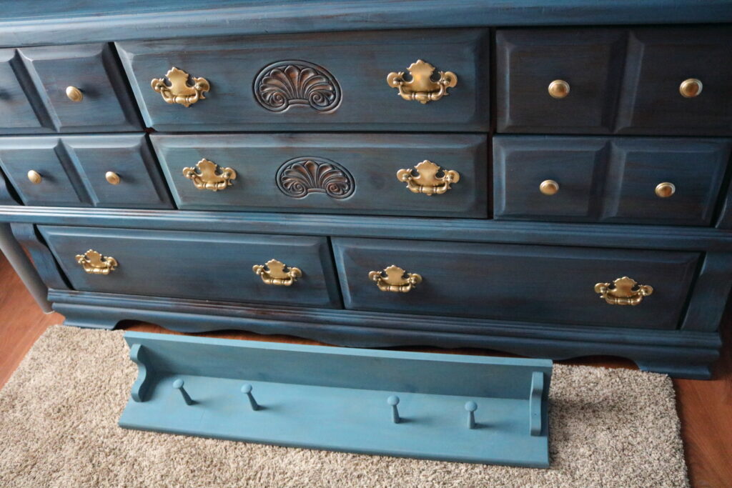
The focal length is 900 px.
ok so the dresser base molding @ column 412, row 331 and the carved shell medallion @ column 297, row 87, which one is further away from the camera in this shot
dresser base molding
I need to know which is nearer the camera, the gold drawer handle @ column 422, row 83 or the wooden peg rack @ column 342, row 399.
gold drawer handle
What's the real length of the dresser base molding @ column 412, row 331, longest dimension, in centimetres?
140.3
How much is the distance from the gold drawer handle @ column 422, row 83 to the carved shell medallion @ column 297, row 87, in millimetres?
226
